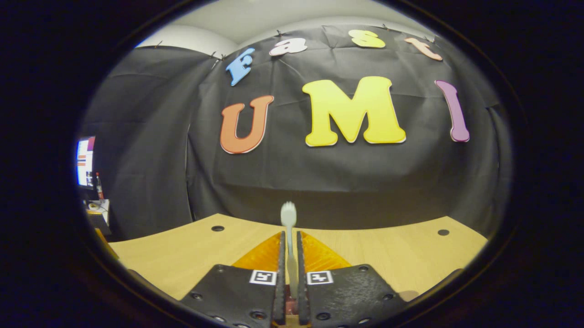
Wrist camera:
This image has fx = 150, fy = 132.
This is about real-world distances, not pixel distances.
distance between point [367, 120] and point [248, 186] = 565 mm.
line length point [404, 202] to point [278, 162] = 521 mm.
camera range to point [247, 71] = 700 mm.
viewer distance to point [404, 240] = 318 mm.
point [404, 240]–point [247, 71] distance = 1235 mm.
measured depth of point [404, 202] = 406 mm.
